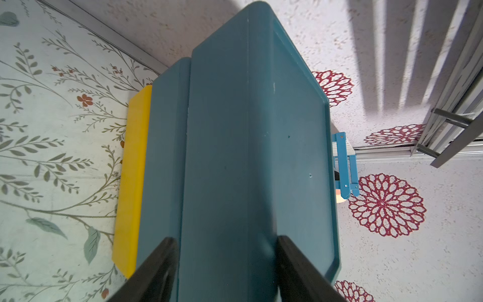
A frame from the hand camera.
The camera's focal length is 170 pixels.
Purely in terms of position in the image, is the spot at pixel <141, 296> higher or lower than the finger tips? In the image, the spot at pixel <141, 296> appears lower than the finger tips.
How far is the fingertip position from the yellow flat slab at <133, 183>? The gap between the jaw tips and the yellow flat slab at <133, 183> is about 14.0 centimeters.
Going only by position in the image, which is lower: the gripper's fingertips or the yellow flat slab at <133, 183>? In the image, the gripper's fingertips appear lower than the yellow flat slab at <133, 183>.
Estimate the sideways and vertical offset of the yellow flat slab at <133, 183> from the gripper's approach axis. To line the gripper up with the yellow flat slab at <133, 183> in its own frame, it should move 10.5 centimeters to the left and 2.7 centimeters down.
